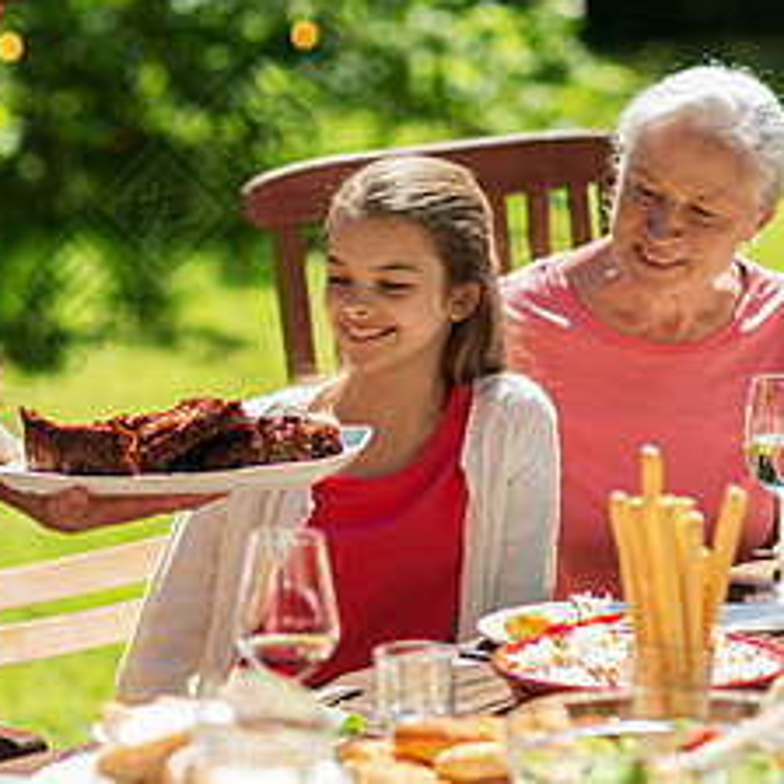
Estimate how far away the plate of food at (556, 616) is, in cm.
287.5
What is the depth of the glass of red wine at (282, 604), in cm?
216.2
